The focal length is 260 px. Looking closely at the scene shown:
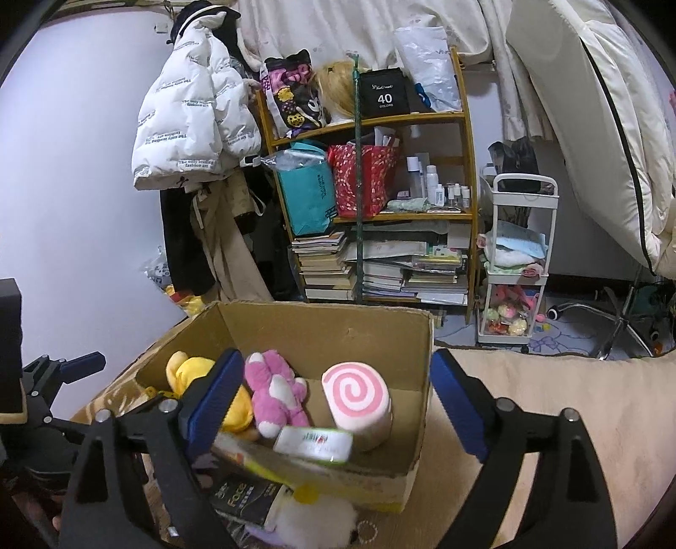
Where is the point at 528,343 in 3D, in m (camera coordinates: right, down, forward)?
(0.651, 0.216, 0.696)

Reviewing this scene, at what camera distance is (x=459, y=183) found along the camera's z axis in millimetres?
885

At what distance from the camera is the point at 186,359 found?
22.4 cm

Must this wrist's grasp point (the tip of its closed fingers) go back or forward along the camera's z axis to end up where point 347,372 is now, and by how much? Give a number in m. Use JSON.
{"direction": "forward", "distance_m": 0.104}

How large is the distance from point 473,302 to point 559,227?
538 millimetres

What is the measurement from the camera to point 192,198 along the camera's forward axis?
0.844 metres

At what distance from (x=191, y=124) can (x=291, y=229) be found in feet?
1.755

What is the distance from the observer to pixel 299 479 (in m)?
0.136

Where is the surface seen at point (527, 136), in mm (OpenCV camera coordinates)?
(661, -499, 618)

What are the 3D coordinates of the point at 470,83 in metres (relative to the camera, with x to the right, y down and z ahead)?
(0.517, -0.764, 0.696)

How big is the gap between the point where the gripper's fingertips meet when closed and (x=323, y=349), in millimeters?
143

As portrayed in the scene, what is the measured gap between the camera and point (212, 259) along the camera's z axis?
38.85 inches

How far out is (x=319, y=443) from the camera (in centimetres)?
14.8

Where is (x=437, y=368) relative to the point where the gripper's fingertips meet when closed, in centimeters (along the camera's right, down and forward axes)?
(4.2, 0.1, -2.8)

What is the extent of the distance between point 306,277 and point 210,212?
46.5 cm

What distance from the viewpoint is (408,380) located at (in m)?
0.251

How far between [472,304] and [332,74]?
95.5 centimetres

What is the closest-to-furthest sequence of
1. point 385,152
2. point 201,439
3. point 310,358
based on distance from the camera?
point 201,439, point 310,358, point 385,152

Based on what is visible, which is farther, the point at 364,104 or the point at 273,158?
the point at 273,158

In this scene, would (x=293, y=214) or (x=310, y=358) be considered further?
(x=293, y=214)

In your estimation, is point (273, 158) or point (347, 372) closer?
point (347, 372)

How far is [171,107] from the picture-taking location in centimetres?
53.2

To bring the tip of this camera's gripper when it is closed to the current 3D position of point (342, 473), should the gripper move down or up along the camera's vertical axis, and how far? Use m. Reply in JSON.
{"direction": "down", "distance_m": 0.060}

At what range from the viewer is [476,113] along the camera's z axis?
0.755 meters

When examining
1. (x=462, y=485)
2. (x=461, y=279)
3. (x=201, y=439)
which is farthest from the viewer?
(x=461, y=279)

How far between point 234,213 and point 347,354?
874mm

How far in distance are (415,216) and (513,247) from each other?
0.328 meters
